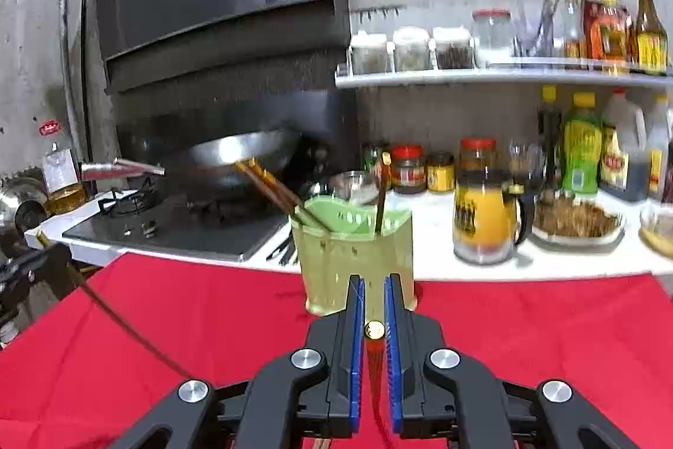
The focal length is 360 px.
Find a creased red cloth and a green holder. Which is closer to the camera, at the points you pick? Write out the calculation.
Creased red cloth: pixel (654, 355), depth ≈ 29.1 cm
Green holder: pixel (330, 259), depth ≈ 41.9 cm
Comparison: 29.1 < 41.9
Answer: creased red cloth
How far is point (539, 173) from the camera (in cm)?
77.7
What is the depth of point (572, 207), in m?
0.635
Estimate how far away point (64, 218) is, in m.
0.935
